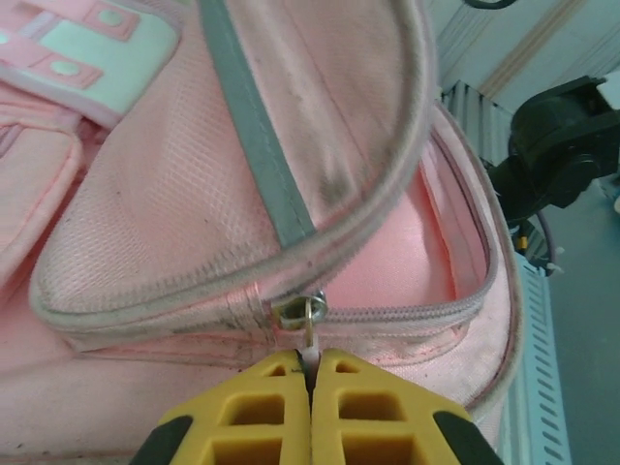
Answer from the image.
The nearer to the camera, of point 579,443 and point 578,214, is point 579,443.
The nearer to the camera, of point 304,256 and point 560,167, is point 304,256.
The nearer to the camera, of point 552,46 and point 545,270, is point 545,270.
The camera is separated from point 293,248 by 3.9 in.
